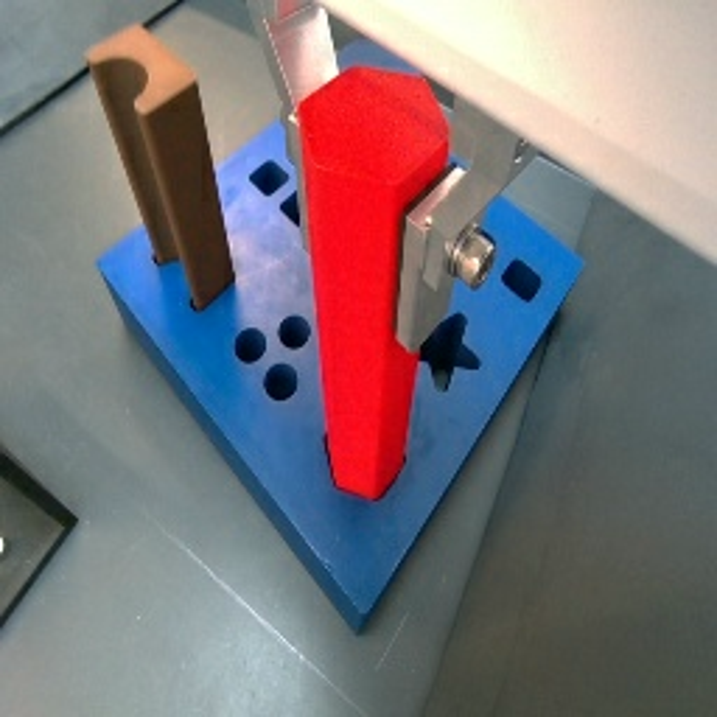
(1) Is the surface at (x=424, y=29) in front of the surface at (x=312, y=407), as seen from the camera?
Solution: Yep.
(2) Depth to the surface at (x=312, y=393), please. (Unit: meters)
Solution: 0.244 meters.
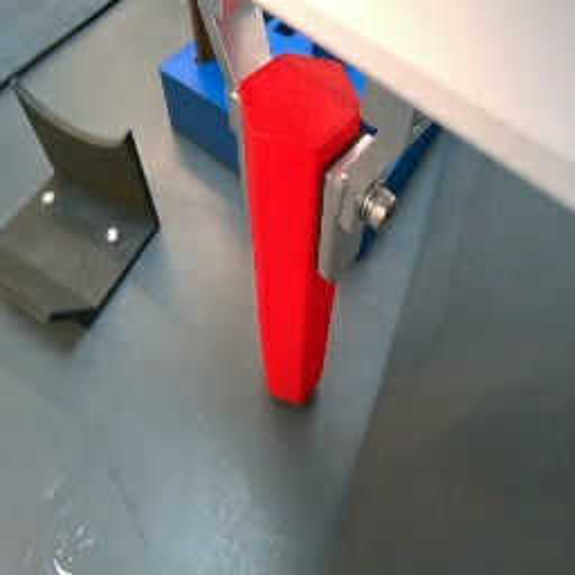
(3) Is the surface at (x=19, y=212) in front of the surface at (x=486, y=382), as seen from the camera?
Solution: Nope.
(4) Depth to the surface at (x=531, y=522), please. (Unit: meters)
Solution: 0.134 meters.
